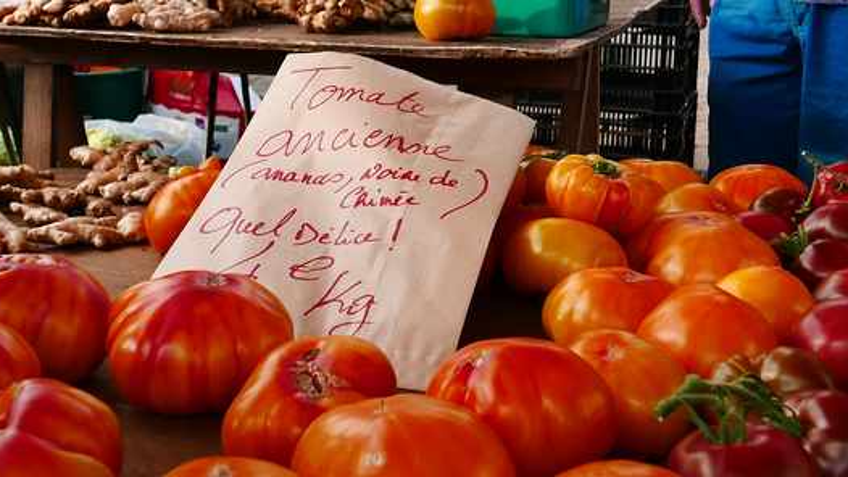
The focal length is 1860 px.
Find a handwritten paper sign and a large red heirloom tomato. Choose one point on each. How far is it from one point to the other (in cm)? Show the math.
Handwritten paper sign: pixel (363, 205), depth ≈ 120.8 cm
Large red heirloom tomato: pixel (28, 305), depth ≈ 102.6 cm
Offset across the image ≈ 19.7 cm
Depth offset = 120.8 − 102.6 = 18.2 cm
Total distance = √(offset across the image² + depth offset²) = √(19.7² + 18.2²) = 26.8 cm
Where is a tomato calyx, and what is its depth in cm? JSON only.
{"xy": [729, 408], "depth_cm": 85.5}
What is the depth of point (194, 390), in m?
1.009
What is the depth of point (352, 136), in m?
1.250
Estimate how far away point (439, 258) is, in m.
1.163
